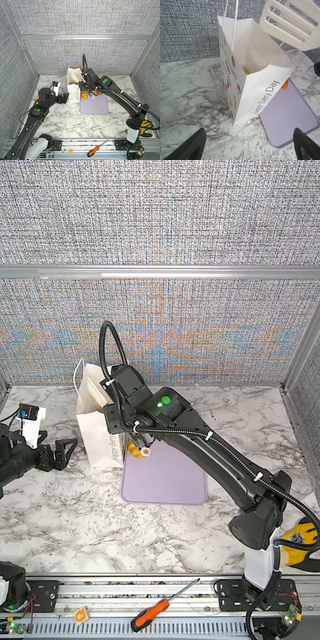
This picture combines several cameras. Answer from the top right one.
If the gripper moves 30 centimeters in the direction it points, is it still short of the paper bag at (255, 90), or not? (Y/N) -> N
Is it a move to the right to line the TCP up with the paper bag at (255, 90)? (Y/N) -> Y
